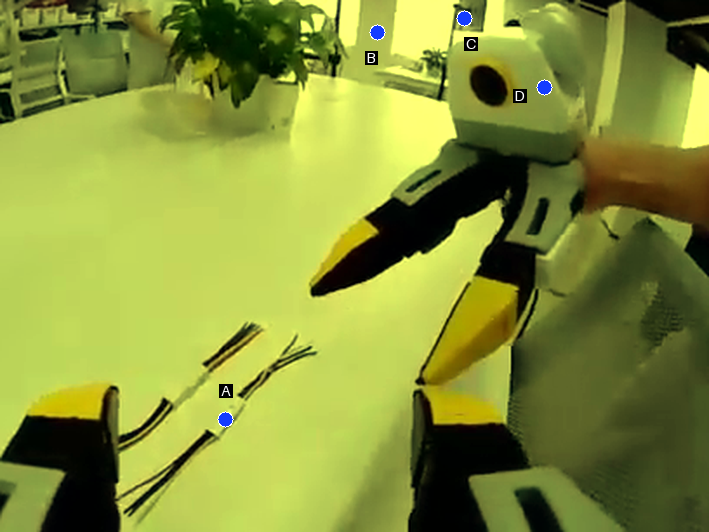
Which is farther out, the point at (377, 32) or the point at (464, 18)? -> I think the point at (377, 32).
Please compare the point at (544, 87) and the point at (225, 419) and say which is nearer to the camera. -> The point at (544, 87), I think.
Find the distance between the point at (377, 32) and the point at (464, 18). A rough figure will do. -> 3112 millimetres or so.
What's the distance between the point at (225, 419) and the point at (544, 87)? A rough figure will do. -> They're about 262 millimetres apart.
